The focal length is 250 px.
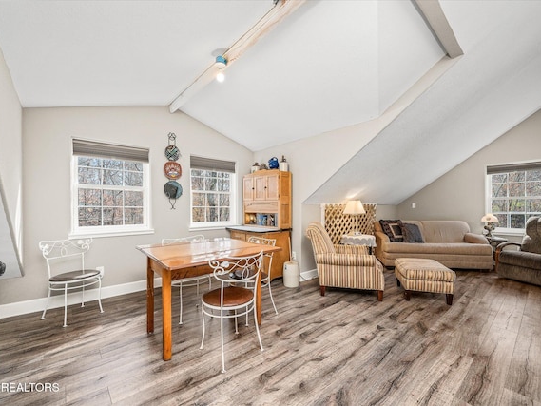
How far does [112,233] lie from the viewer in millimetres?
3440

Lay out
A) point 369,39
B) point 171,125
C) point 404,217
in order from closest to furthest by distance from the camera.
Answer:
point 369,39, point 171,125, point 404,217

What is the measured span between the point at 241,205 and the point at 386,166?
2658 mm

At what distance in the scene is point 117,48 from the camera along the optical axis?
214 centimetres

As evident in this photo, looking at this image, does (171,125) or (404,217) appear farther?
(404,217)

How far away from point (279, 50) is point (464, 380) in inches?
123

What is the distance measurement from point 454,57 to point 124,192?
4390mm

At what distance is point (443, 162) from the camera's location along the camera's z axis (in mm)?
4869

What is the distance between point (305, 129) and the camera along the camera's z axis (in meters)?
3.79

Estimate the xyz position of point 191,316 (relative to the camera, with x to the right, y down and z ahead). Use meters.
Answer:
(-0.88, 1.26, 2.79)

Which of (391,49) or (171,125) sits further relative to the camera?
(171,125)

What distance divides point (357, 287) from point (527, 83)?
3.82 meters

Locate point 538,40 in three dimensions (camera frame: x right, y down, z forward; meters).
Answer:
(3.05, -1.85, 2.72)

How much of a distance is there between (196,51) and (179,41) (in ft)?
0.76

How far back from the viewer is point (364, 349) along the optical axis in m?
2.08

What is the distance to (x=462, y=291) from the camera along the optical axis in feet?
11.2

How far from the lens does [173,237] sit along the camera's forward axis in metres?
3.94

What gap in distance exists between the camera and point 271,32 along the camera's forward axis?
7.45 feet

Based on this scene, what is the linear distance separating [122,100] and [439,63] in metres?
3.79

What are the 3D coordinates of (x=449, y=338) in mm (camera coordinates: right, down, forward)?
(1636, 1241, 2214)

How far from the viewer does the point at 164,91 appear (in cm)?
326

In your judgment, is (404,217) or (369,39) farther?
(404,217)

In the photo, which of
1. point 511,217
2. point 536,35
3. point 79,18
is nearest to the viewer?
point 79,18
